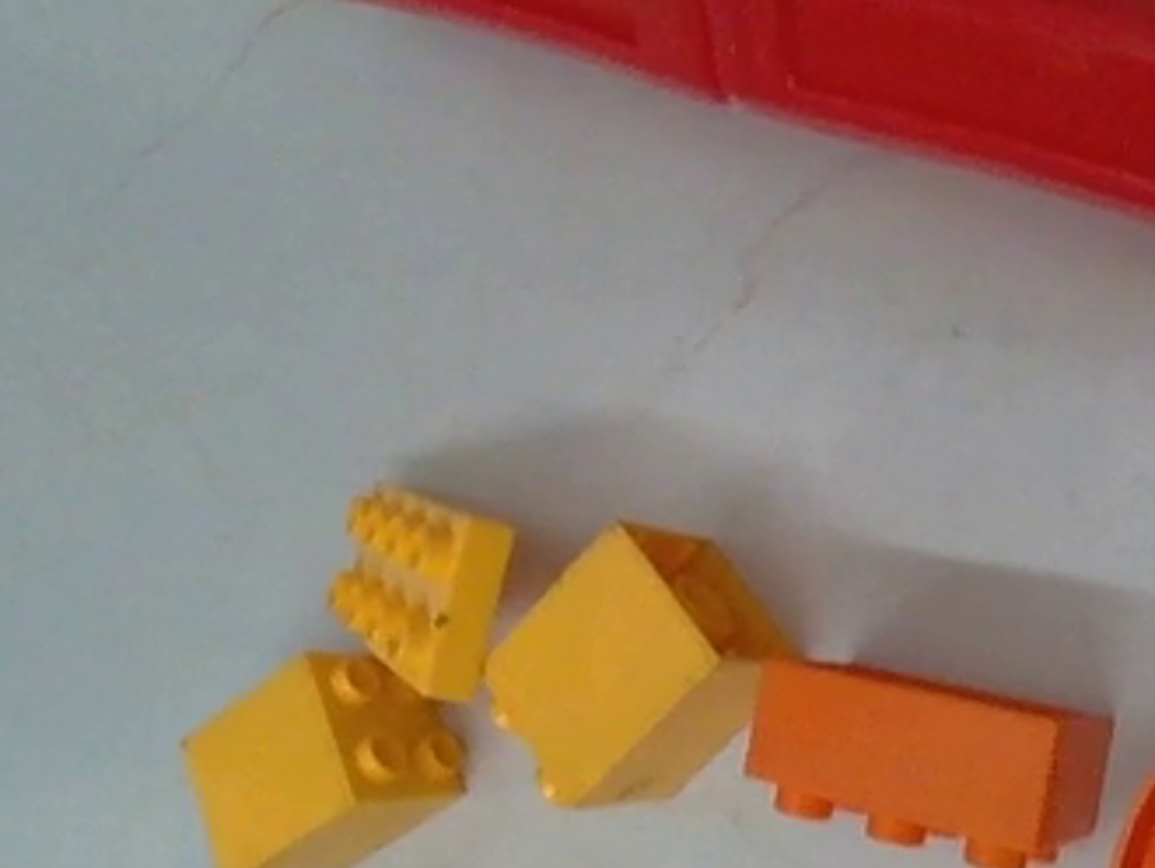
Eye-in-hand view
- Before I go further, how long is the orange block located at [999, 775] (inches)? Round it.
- I'd put the orange block located at [999, 775] at 2 in.
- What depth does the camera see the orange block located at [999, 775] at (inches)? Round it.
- Maybe 8 in.
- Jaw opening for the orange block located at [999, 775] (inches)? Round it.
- I'd say 1 in.
